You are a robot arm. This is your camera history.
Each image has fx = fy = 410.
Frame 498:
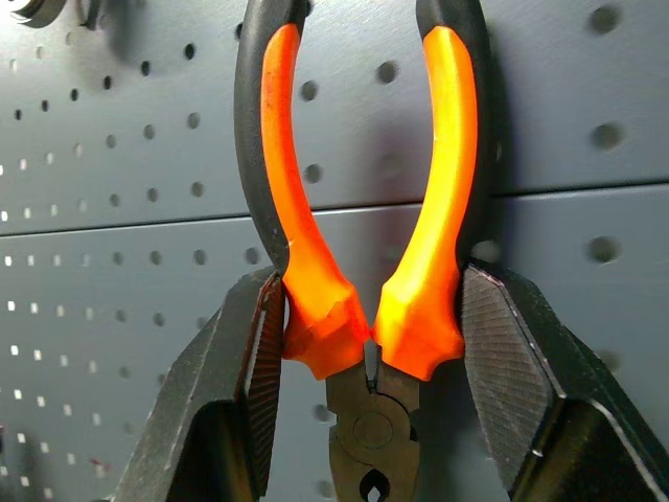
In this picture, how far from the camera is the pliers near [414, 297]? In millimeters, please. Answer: Roughly 85 mm.
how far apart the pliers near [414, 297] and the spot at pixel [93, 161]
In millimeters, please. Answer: Roughly 159 mm.
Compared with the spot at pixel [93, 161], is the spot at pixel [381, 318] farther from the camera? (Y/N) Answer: N.
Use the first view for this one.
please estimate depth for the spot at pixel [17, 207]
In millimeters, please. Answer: Roughly 209 mm.
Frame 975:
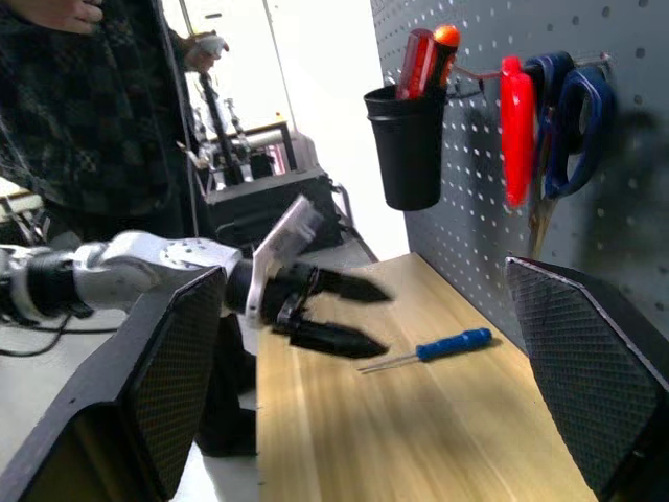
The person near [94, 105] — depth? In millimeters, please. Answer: Roughly 777 mm.
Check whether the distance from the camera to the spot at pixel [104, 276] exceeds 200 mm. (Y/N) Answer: Y.
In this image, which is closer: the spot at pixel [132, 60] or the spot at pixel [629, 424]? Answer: The spot at pixel [629, 424].
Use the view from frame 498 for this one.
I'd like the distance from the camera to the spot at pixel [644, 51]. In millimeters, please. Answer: Roughly 88 mm.
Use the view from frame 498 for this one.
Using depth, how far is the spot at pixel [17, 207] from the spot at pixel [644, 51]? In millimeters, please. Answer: Roughly 259 mm.
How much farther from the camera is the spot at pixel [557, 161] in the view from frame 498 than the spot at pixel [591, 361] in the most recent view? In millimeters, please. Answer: 24 mm.
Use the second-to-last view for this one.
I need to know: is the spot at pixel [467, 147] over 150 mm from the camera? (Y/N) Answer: N.
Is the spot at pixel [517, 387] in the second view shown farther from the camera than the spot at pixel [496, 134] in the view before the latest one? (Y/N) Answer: Y.
